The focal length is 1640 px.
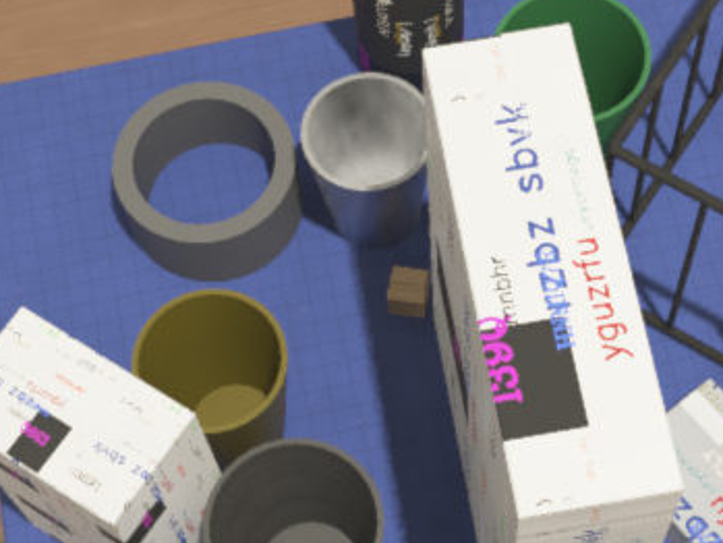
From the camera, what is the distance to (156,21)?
173.2cm

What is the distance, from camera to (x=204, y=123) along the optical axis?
916mm

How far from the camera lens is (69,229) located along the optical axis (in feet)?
3.014

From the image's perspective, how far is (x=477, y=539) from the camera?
0.823 metres

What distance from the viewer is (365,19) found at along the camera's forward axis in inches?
34.81

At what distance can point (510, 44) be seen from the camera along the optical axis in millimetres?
644

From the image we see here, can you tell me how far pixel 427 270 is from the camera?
34.37 inches

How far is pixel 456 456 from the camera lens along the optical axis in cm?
84.7
